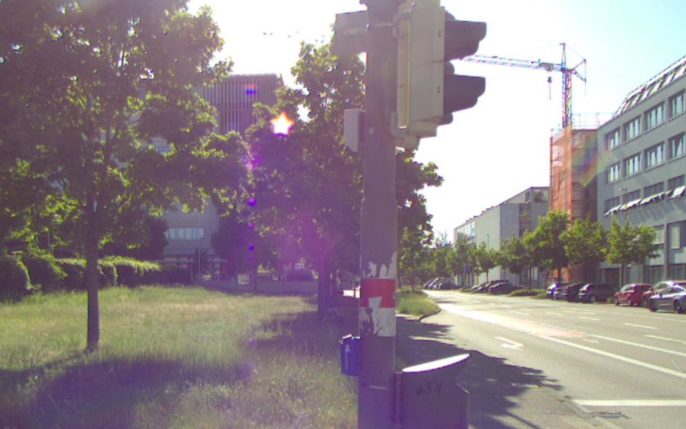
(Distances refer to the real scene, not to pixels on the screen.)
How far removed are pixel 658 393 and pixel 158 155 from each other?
32.1 ft

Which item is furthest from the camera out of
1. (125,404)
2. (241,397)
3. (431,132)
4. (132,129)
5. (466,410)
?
(132,129)

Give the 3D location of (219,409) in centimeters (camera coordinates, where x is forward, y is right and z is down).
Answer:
(793, -135, 205)

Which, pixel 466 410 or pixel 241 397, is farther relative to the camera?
pixel 466 410

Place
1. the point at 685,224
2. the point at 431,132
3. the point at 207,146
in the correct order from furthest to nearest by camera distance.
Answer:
the point at 685,224, the point at 207,146, the point at 431,132

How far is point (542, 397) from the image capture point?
10.6 metres

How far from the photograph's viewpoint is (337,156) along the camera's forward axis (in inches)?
997

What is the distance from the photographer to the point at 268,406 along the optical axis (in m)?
8.28

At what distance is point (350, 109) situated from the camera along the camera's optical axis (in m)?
4.18

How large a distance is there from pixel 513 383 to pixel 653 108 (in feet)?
233

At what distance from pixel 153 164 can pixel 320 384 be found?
691 cm

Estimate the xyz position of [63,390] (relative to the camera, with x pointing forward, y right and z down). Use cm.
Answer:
(798, -316, 190)

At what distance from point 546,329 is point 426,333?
226 inches

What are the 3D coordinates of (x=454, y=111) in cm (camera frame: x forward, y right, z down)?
(434, 60, -54)

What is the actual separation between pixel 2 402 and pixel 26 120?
307 inches

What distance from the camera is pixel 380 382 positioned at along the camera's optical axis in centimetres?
1040

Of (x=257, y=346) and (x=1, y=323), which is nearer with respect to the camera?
(x=257, y=346)

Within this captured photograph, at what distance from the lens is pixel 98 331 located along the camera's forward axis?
18.9 meters

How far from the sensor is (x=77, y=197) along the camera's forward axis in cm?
1626

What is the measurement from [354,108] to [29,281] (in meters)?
36.0

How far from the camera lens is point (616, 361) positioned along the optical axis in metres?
16.0

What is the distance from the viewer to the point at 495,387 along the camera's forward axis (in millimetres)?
11374

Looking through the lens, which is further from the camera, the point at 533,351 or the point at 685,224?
the point at 685,224
